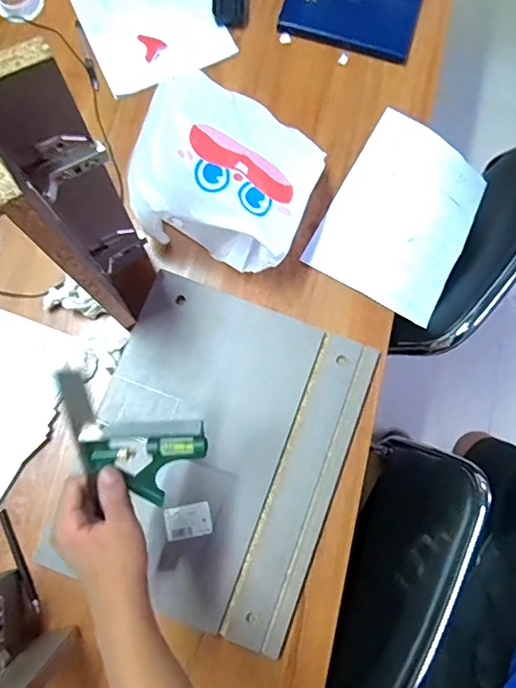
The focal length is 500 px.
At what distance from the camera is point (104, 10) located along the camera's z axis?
2.606 ft

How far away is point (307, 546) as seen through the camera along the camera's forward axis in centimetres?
64.8

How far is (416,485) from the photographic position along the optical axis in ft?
2.21

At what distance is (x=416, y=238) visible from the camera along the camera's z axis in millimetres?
746

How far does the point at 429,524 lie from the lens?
2.149 ft

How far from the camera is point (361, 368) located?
689 millimetres

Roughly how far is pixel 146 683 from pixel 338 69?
0.83m

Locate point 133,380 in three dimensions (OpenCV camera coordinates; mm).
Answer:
(-167, 49, 674)

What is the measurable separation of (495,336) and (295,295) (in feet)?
3.08

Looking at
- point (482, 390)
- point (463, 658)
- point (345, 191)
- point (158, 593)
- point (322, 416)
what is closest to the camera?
point (463, 658)

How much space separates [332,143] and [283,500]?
1.732 feet

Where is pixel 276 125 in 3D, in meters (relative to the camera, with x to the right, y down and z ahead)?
(0.026, -0.300, 0.682)

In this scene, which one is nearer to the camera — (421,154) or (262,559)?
(262,559)

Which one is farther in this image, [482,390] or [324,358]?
[482,390]

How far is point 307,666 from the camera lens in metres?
0.63

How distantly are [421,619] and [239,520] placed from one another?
255mm

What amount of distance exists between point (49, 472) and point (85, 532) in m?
0.26

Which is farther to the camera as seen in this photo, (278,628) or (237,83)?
(237,83)

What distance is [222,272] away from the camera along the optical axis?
28.98 inches

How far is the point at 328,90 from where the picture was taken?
0.78 metres

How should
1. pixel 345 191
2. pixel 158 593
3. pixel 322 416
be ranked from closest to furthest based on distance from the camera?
pixel 158 593 → pixel 322 416 → pixel 345 191

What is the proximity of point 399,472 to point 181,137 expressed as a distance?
1.701ft

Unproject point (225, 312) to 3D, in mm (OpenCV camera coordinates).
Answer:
(-45, -43, 677)
